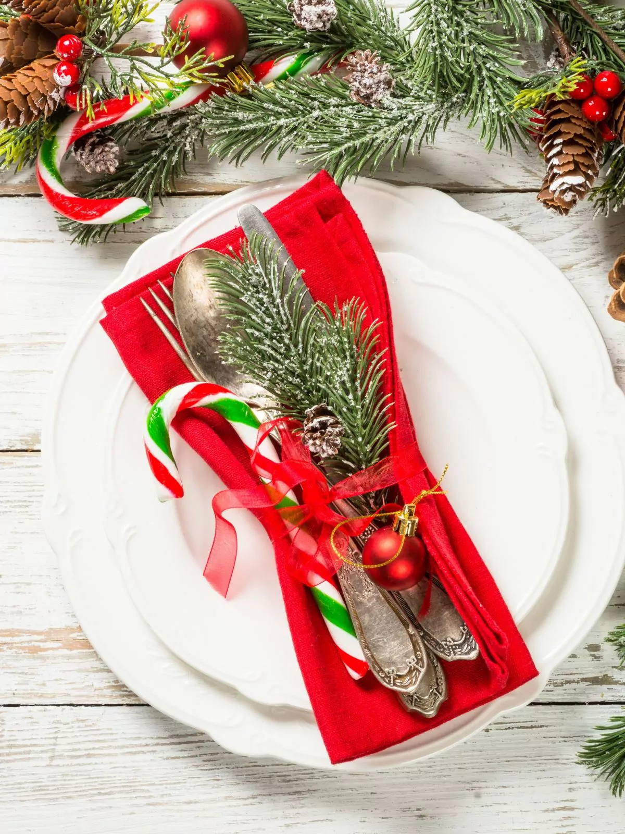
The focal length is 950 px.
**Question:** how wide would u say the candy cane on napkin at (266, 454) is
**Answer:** I'd say 2.0 in.

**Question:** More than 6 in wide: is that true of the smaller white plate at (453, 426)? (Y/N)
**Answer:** Y

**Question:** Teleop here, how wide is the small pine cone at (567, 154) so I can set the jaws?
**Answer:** Looks like 1.0 in.

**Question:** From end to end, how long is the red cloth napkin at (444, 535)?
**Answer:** Estimated 9.0 in.

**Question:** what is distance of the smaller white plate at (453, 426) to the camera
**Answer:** I'd say 16.9 in.

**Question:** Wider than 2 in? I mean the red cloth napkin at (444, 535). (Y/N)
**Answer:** Y

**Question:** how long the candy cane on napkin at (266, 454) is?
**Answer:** Probably 5.8 in.

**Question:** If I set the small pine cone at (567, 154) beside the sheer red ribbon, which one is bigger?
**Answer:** The sheer red ribbon is bigger in reality.

